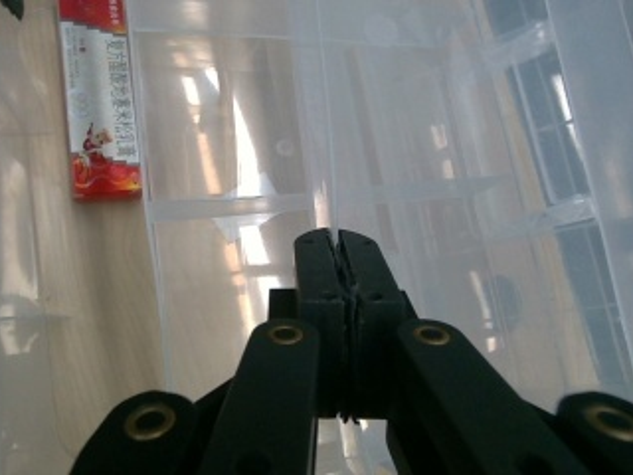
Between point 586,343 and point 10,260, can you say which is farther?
point 586,343

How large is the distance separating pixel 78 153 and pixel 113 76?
58mm

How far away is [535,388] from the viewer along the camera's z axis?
35.8 cm

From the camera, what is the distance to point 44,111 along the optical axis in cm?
27.0

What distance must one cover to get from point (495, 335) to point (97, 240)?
0.307 meters

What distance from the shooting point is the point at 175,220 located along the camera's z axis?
291mm

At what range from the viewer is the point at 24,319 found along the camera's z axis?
249 mm

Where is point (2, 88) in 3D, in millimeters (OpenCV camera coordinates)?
(-195, -93, 255)

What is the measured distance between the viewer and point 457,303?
1.137 feet

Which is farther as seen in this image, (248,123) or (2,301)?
(248,123)

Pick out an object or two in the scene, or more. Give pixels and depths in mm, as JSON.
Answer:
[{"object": "carton", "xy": [99, 97], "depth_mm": 268}]

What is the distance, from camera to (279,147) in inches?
12.78

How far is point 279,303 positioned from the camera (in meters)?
0.091

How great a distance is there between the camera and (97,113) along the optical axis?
0.874ft

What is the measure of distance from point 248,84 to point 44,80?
0.454 ft

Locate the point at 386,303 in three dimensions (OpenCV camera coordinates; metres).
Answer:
(0.013, 0.012, 0.080)

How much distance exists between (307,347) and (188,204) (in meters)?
0.245

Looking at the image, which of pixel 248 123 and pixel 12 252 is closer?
pixel 12 252
